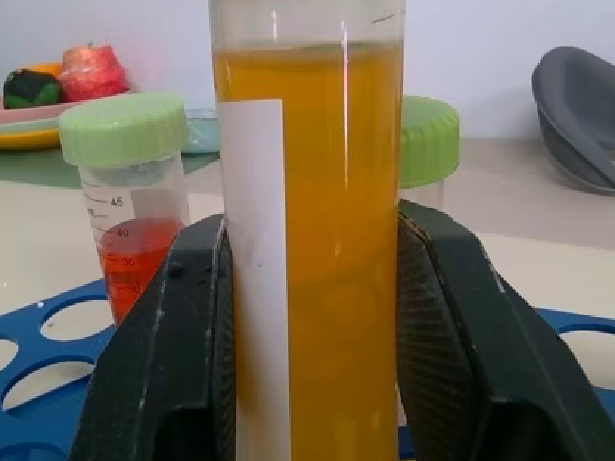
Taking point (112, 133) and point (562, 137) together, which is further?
point (562, 137)

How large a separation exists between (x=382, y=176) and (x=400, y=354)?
0.026 meters

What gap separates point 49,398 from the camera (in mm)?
181

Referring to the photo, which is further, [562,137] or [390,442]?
[562,137]

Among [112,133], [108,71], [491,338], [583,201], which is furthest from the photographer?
[108,71]

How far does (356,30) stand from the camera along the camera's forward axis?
0.074 m

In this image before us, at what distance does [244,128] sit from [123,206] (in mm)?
78

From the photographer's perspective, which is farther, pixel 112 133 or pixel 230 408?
pixel 112 133

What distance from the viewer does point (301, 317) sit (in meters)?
0.081

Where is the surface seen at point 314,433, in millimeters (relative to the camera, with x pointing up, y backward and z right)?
(-29, -86, 1)

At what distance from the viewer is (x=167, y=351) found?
2.44 inches

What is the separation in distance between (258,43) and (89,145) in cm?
7.9

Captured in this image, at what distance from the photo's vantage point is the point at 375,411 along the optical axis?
0.290 ft

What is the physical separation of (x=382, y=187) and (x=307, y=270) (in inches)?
0.60

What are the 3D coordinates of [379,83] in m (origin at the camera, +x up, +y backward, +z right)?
(0.020, -0.078, 0.009)

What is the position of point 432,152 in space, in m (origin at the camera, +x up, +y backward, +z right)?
(0.014, -0.103, 0.021)

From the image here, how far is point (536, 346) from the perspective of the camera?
6.5 cm

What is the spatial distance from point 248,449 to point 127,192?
0.079m

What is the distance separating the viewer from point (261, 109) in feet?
0.249

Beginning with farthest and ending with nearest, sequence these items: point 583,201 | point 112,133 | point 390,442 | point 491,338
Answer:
point 583,201 → point 112,133 → point 390,442 → point 491,338

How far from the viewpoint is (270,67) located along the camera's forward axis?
0.245 ft

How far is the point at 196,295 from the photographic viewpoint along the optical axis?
0.228ft

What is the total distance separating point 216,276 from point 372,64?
34mm
